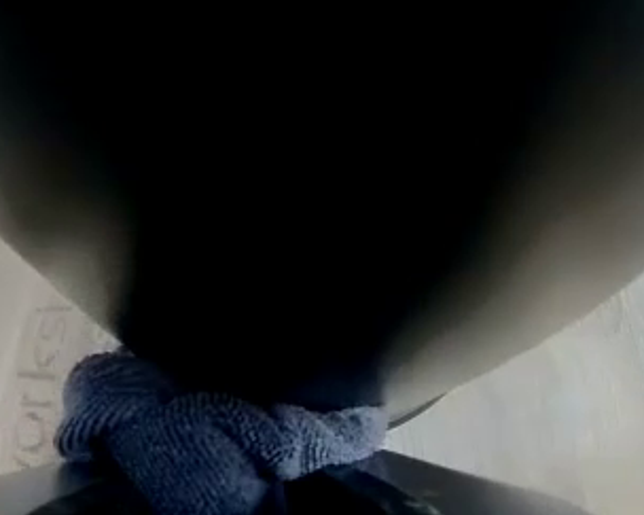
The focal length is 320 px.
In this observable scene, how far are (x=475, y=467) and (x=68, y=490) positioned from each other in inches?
6.32

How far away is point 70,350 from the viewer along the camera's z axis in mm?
135

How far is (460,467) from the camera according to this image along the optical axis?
0.131 m

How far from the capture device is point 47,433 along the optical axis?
0.355 feet

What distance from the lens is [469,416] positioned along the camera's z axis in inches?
5.63

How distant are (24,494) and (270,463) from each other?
60mm

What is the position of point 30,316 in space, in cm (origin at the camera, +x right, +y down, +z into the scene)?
(-17.3, 3.5, 14.0)

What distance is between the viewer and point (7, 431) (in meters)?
0.102

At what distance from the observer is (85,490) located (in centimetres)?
4.9

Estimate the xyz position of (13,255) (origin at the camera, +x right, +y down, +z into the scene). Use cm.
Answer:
(-21.6, -0.5, 16.1)

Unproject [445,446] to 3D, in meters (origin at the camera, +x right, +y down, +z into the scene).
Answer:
(0.060, 0.084, 0.135)

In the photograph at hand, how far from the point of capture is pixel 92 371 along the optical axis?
0.080m

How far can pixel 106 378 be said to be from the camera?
79mm

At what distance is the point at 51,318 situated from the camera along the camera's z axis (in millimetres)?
143
